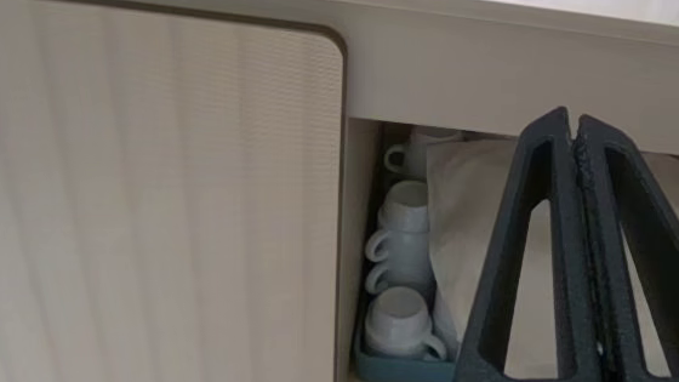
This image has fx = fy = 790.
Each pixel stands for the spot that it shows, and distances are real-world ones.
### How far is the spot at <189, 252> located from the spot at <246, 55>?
Just about 0.189 meters.

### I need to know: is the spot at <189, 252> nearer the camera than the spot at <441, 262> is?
Yes.

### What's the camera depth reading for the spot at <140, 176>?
Looks like 0.636 meters.

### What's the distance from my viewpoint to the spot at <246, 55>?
Somewhere near 0.562 meters.

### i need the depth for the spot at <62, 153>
0.634 meters from the camera.

